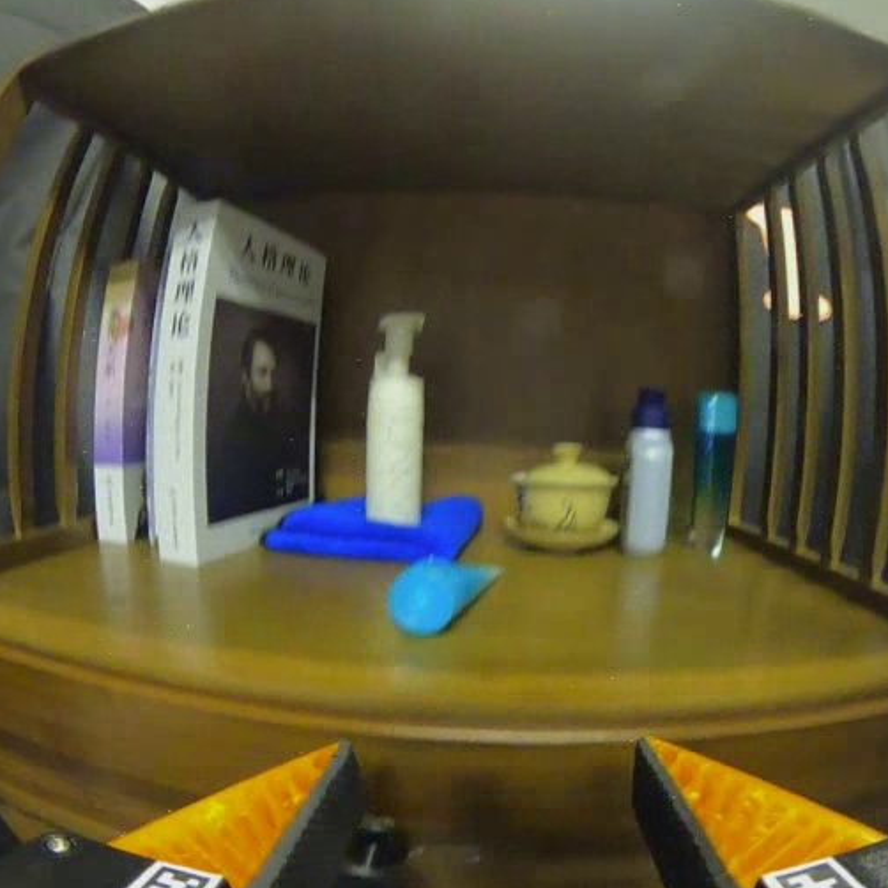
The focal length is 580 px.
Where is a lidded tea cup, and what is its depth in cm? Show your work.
Location: (565, 497)
Edge pixels: (515, 497), (612, 497)
Size in pixels = 612 − 515 = 97 px
True size ≈ 7.0 cm
Distance = focal length × true size / size in pixels = 580 × 7.0 / 97 = 41.9 cm
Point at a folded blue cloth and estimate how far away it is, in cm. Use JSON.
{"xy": [374, 529], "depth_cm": 38.5}
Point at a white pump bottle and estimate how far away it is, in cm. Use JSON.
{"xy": [397, 421], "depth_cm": 41.8}
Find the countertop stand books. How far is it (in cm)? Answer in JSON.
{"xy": [223, 386], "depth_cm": 34.0}
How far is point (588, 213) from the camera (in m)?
0.487
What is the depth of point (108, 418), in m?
0.348
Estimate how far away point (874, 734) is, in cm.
17.7
